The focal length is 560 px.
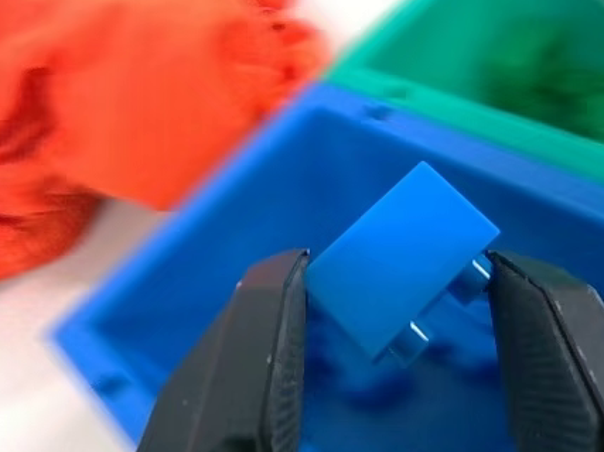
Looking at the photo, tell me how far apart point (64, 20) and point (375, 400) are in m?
0.220

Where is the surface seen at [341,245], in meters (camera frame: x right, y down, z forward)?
(0.007, 0.003, 0.097)

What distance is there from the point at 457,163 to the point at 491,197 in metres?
0.013

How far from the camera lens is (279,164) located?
0.607 ft

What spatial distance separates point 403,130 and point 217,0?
5.86 inches

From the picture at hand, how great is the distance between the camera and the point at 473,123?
155mm

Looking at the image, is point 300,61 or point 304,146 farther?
point 300,61

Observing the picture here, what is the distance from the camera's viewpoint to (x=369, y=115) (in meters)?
0.174

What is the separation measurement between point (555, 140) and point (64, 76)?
22.7 centimetres

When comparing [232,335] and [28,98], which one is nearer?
[232,335]

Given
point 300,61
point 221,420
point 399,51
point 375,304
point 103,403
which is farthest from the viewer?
point 300,61

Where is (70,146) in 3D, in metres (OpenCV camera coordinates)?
(-0.115, -0.040, 0.291)

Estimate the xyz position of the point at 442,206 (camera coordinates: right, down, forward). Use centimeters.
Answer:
(2.4, -0.3, 9.4)

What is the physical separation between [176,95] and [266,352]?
0.710 ft

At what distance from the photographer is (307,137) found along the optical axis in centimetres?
18.8

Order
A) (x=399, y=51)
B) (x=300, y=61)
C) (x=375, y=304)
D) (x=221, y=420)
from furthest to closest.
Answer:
(x=300, y=61) > (x=399, y=51) > (x=375, y=304) > (x=221, y=420)

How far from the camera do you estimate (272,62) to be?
0.278 metres

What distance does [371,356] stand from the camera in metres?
0.091

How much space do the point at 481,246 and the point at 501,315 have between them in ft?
0.039

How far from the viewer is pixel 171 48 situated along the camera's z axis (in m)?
0.260

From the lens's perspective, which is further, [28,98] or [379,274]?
[28,98]

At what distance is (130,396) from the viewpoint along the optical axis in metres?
0.146

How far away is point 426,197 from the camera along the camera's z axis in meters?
0.095
